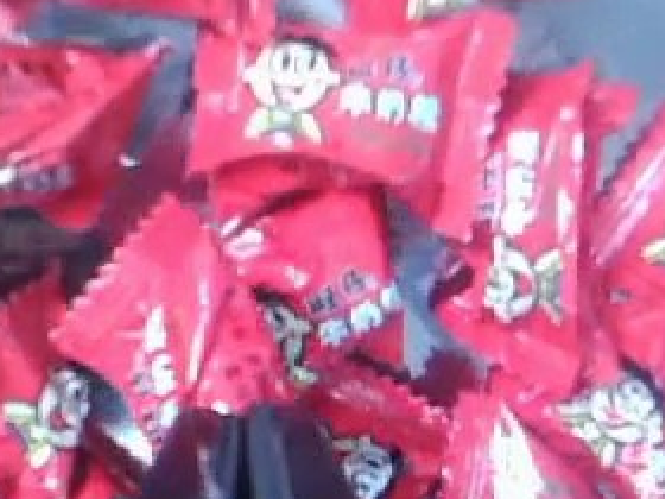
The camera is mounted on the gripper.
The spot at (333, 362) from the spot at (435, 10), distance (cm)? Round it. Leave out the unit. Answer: 5
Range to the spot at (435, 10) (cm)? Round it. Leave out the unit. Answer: 16
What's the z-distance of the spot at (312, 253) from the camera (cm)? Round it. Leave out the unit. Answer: 16
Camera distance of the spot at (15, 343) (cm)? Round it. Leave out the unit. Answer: 16
